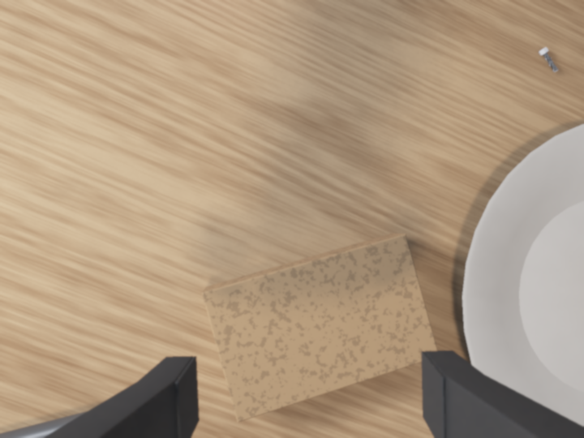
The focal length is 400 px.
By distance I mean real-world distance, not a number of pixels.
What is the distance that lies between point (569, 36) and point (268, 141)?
8.90 inches

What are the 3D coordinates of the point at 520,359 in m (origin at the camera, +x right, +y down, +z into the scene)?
(0.150, 0.092, 0.261)

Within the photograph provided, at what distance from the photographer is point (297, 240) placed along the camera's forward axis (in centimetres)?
25.6

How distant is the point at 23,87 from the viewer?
24.1 cm

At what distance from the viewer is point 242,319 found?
0.742 ft

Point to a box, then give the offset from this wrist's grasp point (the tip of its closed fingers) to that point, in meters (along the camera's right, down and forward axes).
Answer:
(319, 324), offset (0.010, 0.008, 0.103)

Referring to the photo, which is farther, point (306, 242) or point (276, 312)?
point (306, 242)

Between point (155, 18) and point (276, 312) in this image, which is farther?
point (155, 18)

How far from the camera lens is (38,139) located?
0.241m

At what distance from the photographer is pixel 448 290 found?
10.47 inches

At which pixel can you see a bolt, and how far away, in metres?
(548, 58), 0.275 metres

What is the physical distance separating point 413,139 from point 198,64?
0.148 metres

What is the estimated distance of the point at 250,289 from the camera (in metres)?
0.227

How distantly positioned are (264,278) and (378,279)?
0.067m

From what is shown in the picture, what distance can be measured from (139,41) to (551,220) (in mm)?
294

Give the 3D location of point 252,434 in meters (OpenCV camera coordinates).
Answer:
(-0.025, 0.135, 0.250)

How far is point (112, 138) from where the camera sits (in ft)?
0.805

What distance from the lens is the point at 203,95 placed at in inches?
9.92
